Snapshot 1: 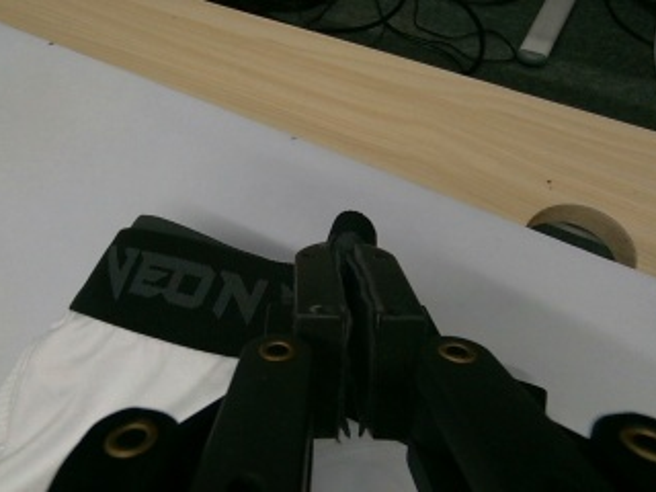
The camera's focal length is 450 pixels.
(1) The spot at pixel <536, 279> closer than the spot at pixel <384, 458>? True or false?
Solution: False.
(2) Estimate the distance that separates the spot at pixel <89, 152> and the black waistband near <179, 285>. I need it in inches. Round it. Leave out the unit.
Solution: 5
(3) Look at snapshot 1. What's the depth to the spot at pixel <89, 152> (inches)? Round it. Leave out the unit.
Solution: 10
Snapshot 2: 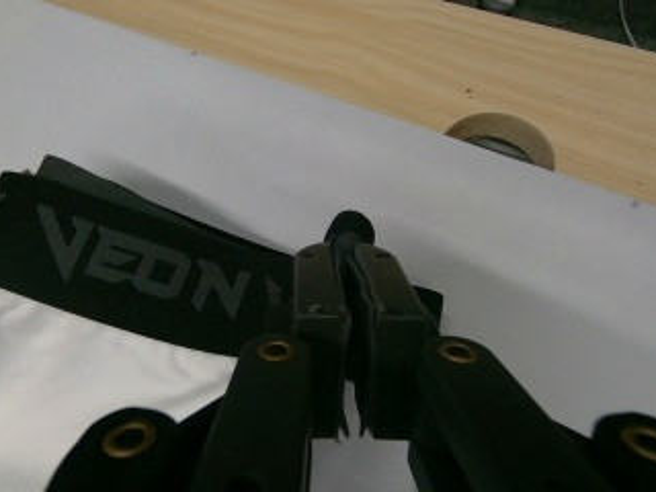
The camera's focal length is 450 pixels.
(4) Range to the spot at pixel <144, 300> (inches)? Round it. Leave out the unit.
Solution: 6
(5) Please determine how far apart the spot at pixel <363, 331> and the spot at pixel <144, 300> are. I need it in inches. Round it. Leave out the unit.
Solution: 4
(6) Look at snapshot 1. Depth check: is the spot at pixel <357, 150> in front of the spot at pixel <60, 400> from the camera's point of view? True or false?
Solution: False.
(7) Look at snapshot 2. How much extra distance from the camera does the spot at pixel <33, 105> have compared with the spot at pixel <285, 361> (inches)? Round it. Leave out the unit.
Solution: 6
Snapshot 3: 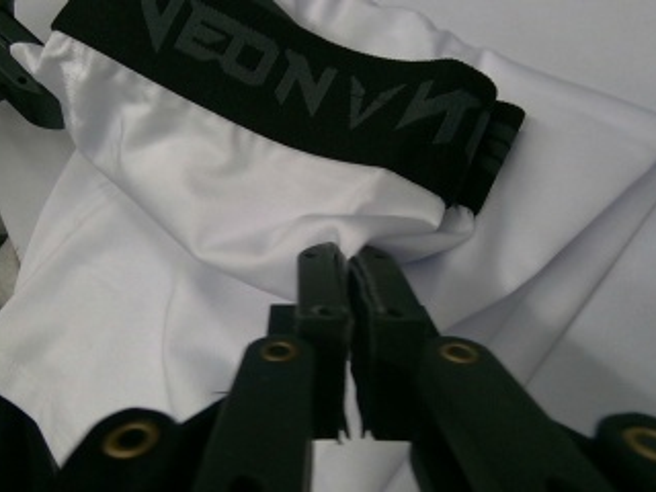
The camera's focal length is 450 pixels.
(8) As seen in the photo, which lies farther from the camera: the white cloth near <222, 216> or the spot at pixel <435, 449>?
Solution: white cloth near <222, 216>
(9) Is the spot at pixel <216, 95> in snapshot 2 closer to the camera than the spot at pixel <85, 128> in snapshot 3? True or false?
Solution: False.
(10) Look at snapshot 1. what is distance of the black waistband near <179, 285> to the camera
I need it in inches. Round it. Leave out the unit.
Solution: 7
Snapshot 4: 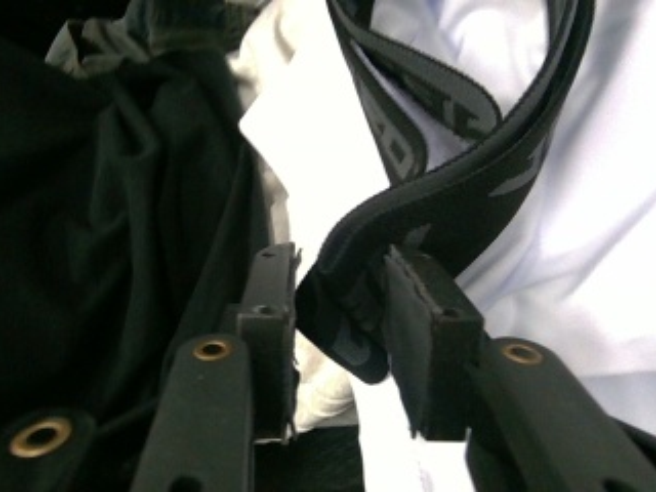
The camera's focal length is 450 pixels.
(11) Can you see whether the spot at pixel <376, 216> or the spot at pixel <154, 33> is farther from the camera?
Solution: spot at pixel <154, 33>
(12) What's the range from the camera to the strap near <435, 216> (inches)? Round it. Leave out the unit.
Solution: 4
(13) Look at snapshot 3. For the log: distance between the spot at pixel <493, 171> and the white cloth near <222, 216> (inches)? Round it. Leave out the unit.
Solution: 3
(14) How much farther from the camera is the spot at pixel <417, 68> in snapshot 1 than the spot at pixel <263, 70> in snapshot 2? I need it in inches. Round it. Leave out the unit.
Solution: 2
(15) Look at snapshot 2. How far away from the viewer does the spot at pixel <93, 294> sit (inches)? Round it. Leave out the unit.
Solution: 6
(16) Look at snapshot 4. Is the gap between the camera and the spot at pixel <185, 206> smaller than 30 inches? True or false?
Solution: True.
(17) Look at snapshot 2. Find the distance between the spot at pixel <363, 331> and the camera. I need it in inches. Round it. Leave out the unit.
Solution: 3
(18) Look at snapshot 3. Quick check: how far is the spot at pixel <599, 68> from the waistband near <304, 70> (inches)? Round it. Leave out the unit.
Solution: 4
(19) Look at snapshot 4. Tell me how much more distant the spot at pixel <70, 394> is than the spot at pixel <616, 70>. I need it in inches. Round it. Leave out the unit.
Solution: 5
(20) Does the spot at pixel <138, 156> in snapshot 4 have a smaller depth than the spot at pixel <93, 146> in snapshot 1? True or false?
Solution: False.
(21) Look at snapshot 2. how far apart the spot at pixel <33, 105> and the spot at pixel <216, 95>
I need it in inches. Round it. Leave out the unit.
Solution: 4
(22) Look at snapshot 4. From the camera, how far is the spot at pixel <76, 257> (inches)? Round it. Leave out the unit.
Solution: 11
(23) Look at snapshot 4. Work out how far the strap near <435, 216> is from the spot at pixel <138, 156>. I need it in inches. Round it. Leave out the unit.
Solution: 10
